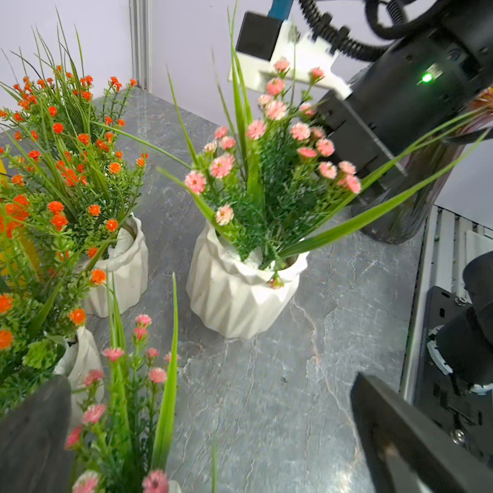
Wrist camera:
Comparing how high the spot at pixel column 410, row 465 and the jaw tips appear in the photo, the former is lower.
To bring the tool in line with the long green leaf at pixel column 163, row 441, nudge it left.
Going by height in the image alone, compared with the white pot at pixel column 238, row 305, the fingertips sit lower.
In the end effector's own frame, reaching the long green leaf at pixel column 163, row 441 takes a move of 1.9 centimeters to the left, 5.4 centimeters down and 1.6 centimeters forward.
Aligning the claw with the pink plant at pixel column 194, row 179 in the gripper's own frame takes 0.5 centimeters to the left and 4.0 centimeters up.
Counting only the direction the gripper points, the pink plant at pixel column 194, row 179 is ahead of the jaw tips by 8.6 centimeters.
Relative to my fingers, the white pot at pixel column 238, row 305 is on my right.
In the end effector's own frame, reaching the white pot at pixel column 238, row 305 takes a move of 2.7 centimeters to the right, 6.4 centimeters down and 11.5 centimeters forward.
